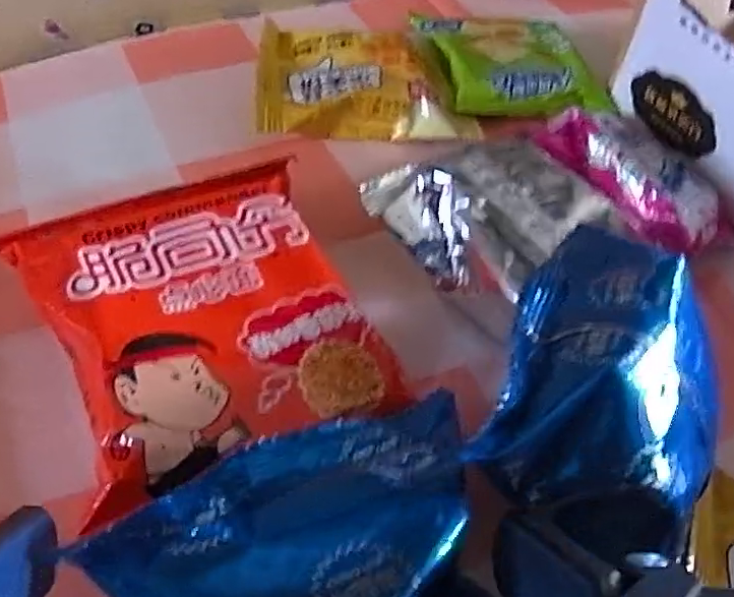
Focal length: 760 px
Relative to the camera, the spot at (39, 12) sits at a depth of 29.3 centimeters.
The spot at (593, 324) and the spot at (58, 52) differ in depth, and the closer of them is the spot at (593, 324).
From the spot at (144, 114) to the spot at (122, 225) it is 9.4 centimeters.
Of the spot at (706, 94) and the spot at (122, 225), the one with the larger depth is the spot at (706, 94).
